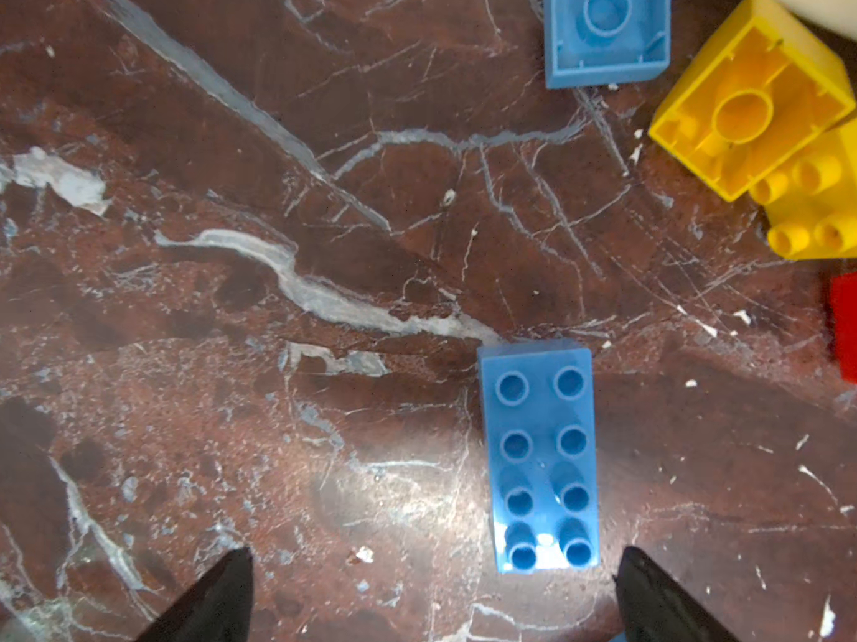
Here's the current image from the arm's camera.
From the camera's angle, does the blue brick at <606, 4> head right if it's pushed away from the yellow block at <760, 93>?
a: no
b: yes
a
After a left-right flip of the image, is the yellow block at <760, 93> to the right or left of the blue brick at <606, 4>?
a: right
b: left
b
